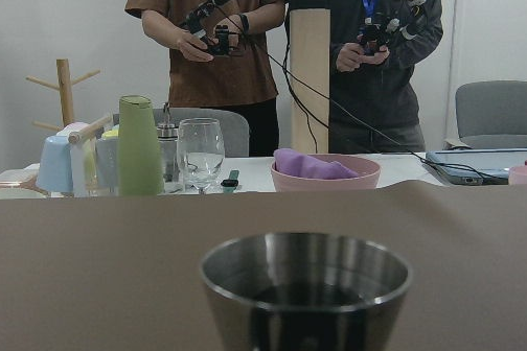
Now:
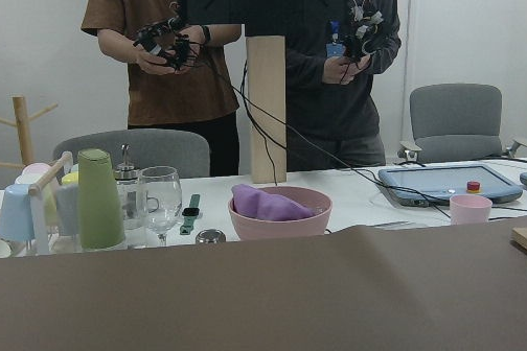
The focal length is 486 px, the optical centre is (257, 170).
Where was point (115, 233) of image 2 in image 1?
[155, 182]
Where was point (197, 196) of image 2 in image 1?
[236, 172]
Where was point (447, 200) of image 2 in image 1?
[503, 177]
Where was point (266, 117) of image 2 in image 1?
[309, 92]
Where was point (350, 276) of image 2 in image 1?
[406, 220]
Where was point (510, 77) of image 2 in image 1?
out of view
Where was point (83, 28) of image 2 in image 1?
[127, 10]
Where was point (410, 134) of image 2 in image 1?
[455, 132]
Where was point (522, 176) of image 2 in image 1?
out of view
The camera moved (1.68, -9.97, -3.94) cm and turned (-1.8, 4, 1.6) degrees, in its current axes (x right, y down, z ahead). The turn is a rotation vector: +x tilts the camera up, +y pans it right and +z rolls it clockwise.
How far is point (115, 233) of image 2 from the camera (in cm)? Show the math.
In image 1: (155, 182)
Lens distortion: small
With the camera's turn undone = (155, 182) rotated by (1.8, -4, -1.6) degrees = (119, 170)
Shift in y = 170 - 233 = -63 px
Pixels from centre = 170 - 170 = 0 px
Depth = (focal length * move down - pixels from centre * move ahead) / shift = (486 * (-9.97) - 0 * (-3.94)) / (-63) = (-4845.42 - 0) / (-63) = -4845.42 / (-63) = 76.9 cm
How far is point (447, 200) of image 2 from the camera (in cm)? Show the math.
In image 1: (503, 177)
Lens distortion: small
With the camera's turn undone = (503, 177) rotated by (1.8, -4, -1.6) degrees = (462, 156)
Shift in y = 156 - 200 = -44 px
Pixels from centre = 156 - 170 = -14 px
Depth = (focal length * move down - pixels from centre * move ahead) / shift = (486 * (-9.97) - (-14) * (-3.94)) / (-44) = (-4845.42 - 55.16) / (-44) = -4900.58 / (-44) = 111.4 cm
